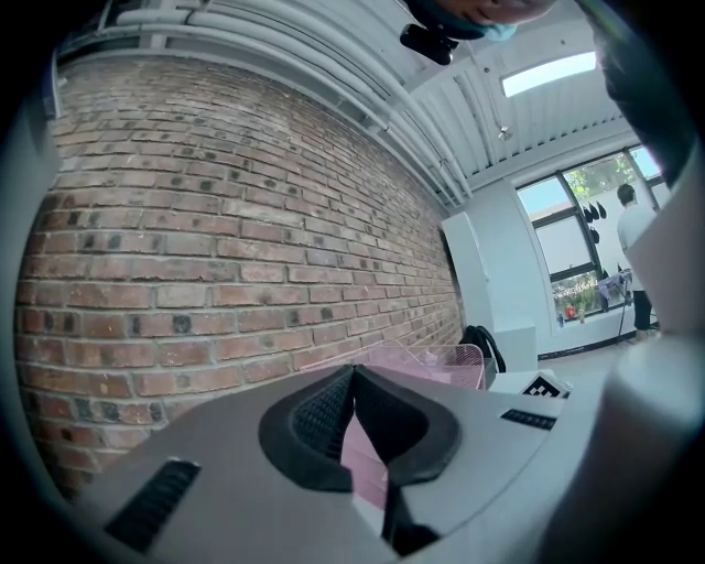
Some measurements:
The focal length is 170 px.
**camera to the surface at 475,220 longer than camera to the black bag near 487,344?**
Yes

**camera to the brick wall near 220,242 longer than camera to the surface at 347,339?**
No

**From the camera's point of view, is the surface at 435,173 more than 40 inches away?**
Yes

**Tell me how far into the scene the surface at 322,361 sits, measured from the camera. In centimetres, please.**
43.1 centimetres

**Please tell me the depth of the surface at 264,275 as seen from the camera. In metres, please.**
0.388 metres

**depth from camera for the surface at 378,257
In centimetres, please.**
73.3 centimetres

